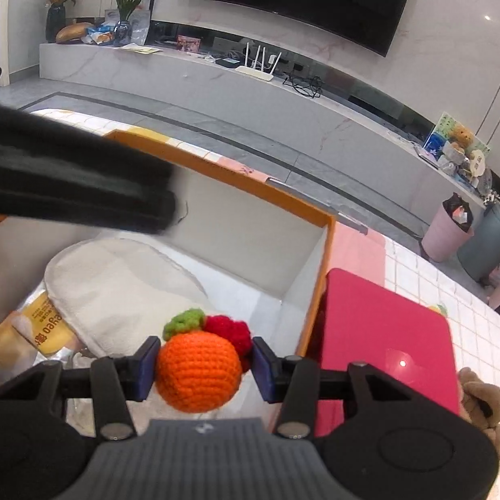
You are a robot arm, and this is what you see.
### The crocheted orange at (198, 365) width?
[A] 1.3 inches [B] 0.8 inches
[A]

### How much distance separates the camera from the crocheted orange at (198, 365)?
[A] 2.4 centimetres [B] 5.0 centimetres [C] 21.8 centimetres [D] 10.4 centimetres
[D]

